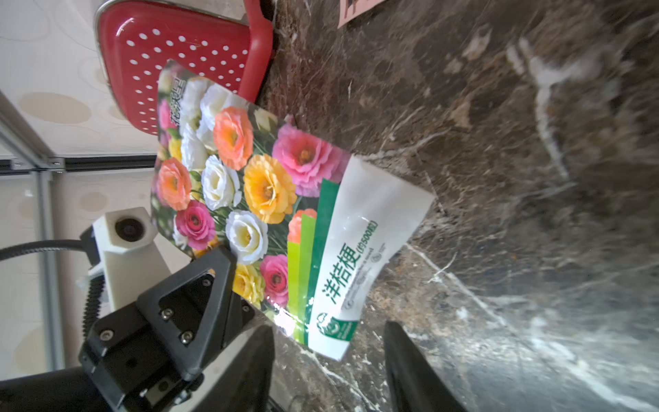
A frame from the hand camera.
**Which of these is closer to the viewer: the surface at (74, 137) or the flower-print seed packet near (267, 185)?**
flower-print seed packet near (267, 185)

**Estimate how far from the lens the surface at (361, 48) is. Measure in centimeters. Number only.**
20.2

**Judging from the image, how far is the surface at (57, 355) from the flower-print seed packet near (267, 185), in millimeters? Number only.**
872

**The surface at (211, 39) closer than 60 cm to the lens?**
Yes.

